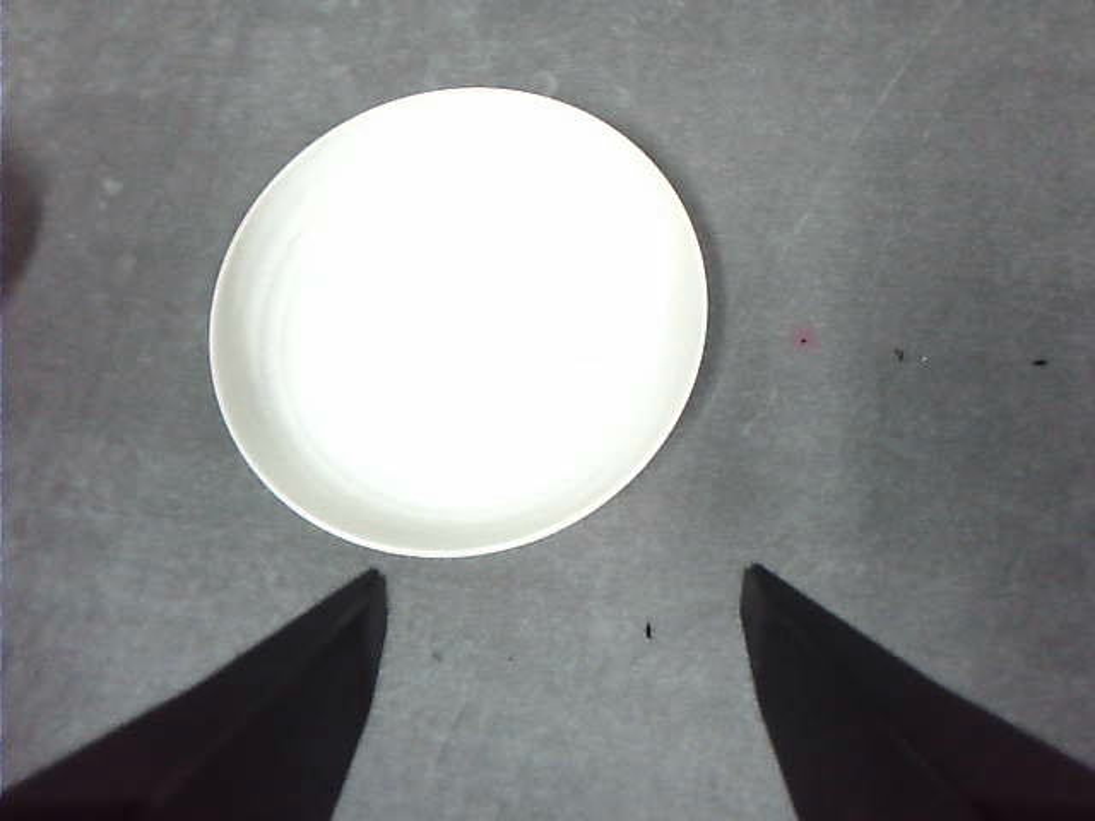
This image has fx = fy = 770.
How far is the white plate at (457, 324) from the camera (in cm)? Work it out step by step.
Physical size ≈ 20.0 cm
Opposite edges: (211, 322), (704, 322)
Size in the image = 704 − 211 = 493 px
Distance = focal length × physical size / size in the image = 770 × 20.0 / 493 = 31.2 cm
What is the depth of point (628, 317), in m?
0.320
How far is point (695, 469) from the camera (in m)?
0.309
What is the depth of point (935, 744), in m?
0.073
